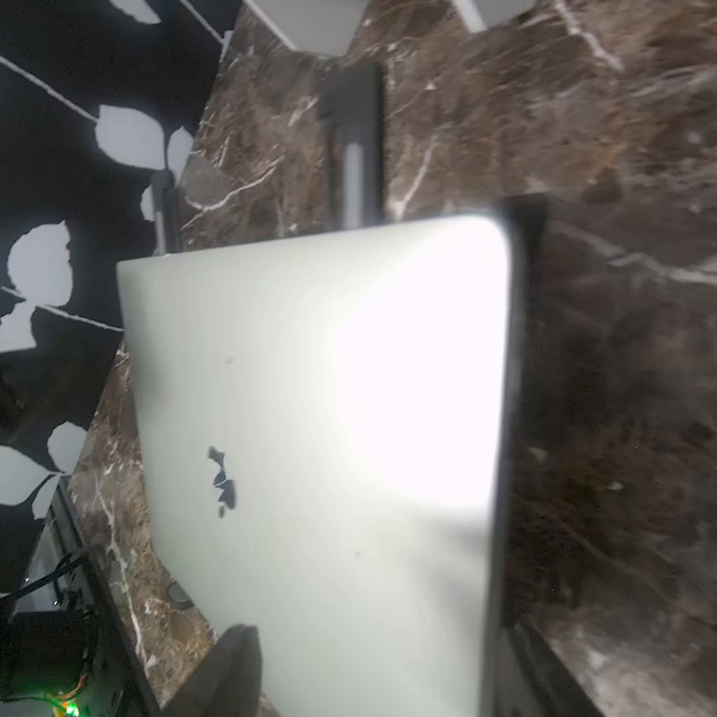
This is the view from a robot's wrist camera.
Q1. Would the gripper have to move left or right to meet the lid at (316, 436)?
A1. Looks like left.

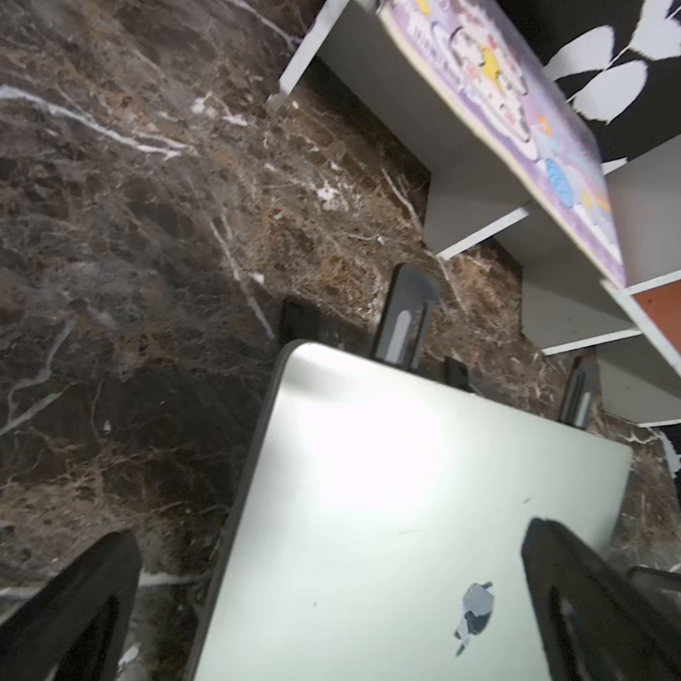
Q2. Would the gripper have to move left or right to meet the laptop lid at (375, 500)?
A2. Looks like right.

